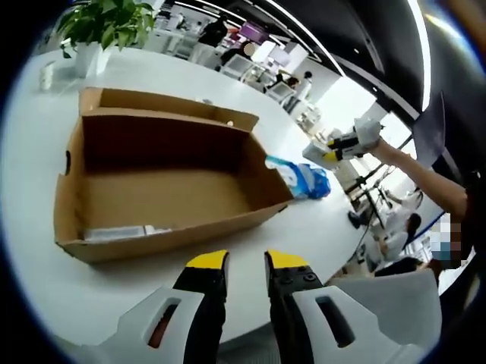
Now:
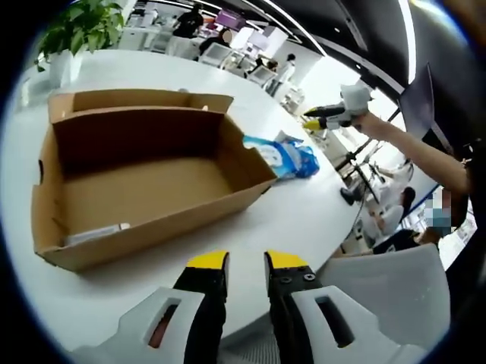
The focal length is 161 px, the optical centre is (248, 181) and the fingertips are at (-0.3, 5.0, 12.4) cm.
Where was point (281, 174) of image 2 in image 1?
[296, 194]
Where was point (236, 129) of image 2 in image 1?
[260, 149]
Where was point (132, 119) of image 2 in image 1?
[162, 127]
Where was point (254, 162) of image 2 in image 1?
[274, 183]
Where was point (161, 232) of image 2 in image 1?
[178, 240]
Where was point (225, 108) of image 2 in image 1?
[251, 127]
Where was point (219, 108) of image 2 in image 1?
[244, 126]
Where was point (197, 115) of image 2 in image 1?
[223, 131]
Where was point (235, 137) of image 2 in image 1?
[259, 157]
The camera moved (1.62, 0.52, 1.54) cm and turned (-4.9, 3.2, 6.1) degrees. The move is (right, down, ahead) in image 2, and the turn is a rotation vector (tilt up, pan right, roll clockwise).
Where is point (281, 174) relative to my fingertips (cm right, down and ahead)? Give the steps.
In image 1: (296, 194)
Lens distortion: small
Corrected for the turn = (296, 194) rotated by (4.9, -3.2, -6.1) degrees = (287, 176)
Shift in x = 287 - 281 = 6 px, too small to triangulate
Depth by eye: about 35.9 cm
Right of the camera = (x - centre x) * depth / focal length = (281 - 248) * 35.9 / 161 = 7.4 cm
Down from the camera = (y - centre y) * depth / focal length = (174 - 181) * 35.9 / 161 = -1.6 cm
From the fingertips = (right, down, depth) - fingertips = (7.4, -1.6, 35.9) - (-0.3, 5.0, 12.4) = (7.7, -6.6, 23.5) cm
Is that point where the fingertips would close? no
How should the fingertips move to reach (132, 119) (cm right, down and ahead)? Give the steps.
In image 1: (162, 127)
Lens distortion: too large to triangulate
Depth by eye: about 15.9 cm
Right of the camera: about -15.3 cm
Down from the camera: about -8.1 cm
From the fingertips = (right, down, depth) - fingertips = (-15.3, -8.1, 15.9) - (-0.3, 5.0, 12.4) = (-15.0, -13.1, 3.5) cm
Is that point where the fingertips would close? no
